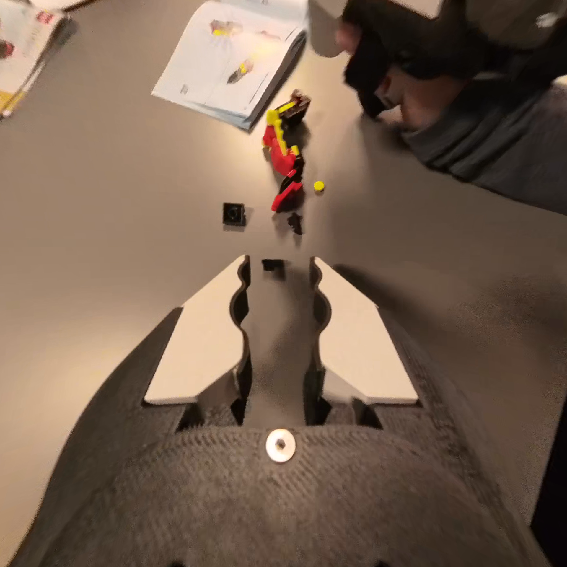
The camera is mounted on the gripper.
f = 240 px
Question: Guess how far the point at (308, 246) is from the lens. In mm, please.
Answer: 183

Question: distance from camera to the point at (154, 62)? In mm, please.
Answer: 236

Question: How far is the point at (207, 345) from where the picture was taken? In mm, please.
Answer: 78

Question: How far off is the point at (308, 246) from the point at (55, 286)? In mm, please.
Answer: 188

Question: What is the distance between the camera and the point at (55, 286)? In mm, please.
Answer: 173

